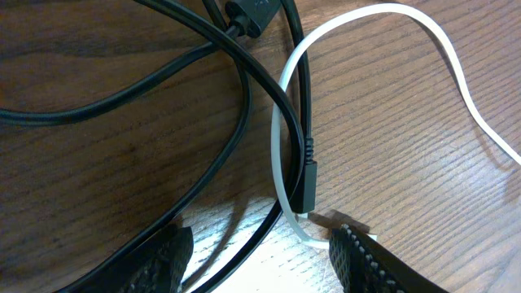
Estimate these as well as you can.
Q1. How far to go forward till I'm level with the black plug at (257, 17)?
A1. approx. 3.2 centimetres

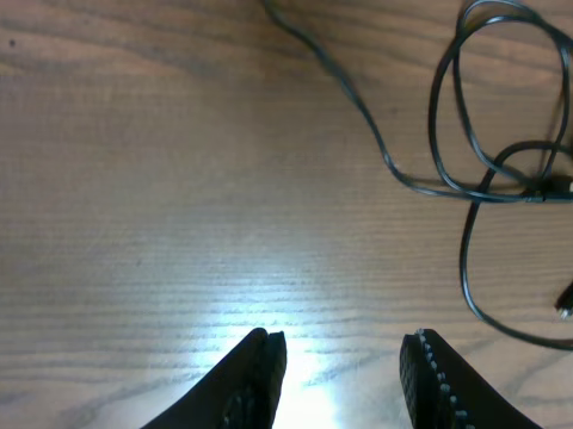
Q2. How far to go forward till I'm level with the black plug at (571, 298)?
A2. approx. 16.6 centimetres

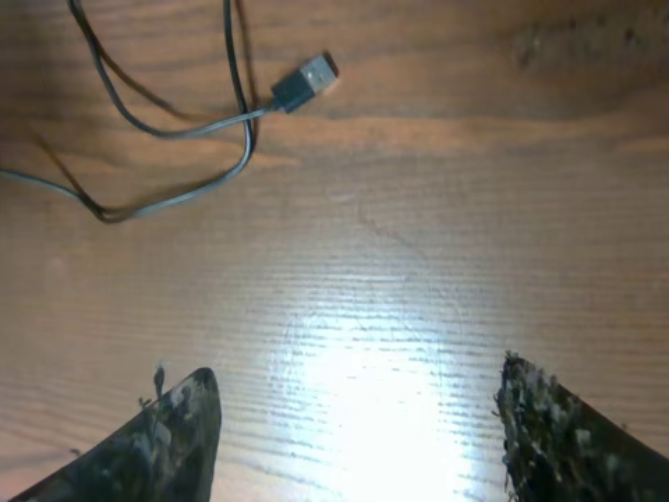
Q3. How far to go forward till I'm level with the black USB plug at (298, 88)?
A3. approx. 15.2 centimetres

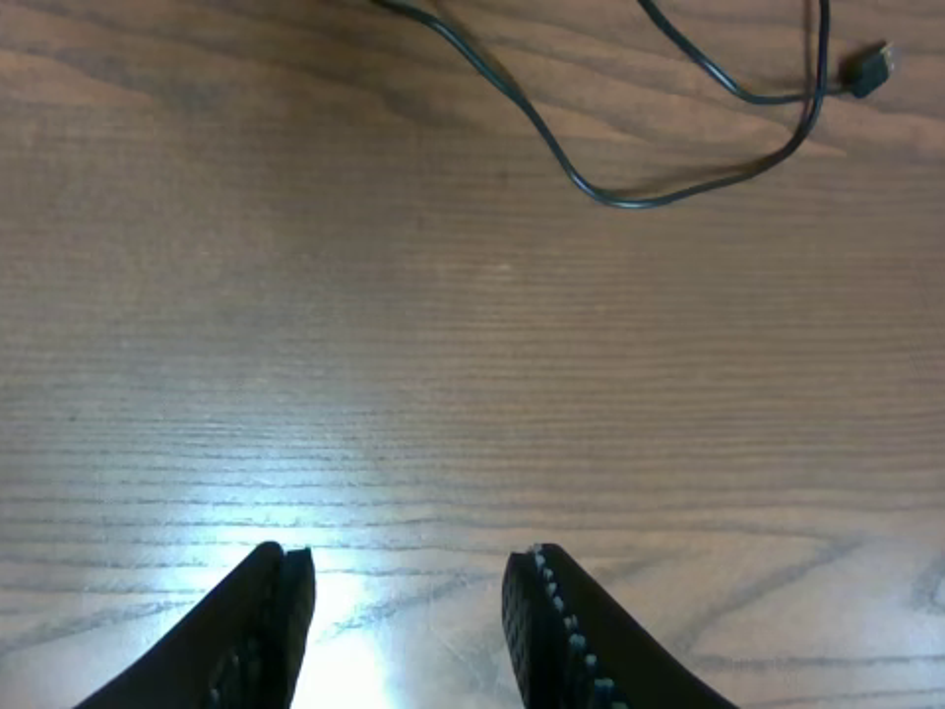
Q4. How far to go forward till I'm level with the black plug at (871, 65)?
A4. approx. 22.9 centimetres

